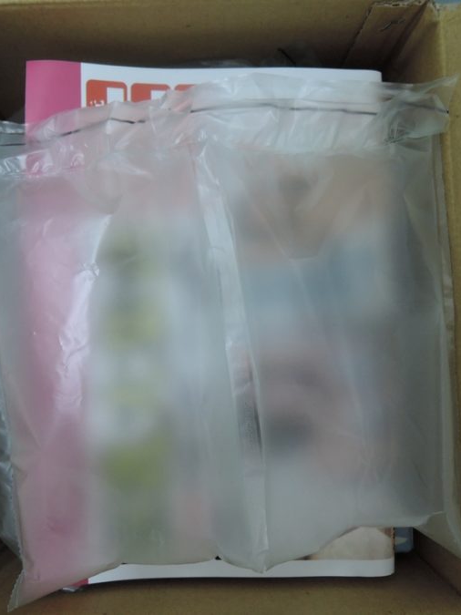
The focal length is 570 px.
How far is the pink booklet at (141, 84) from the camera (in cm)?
33.0
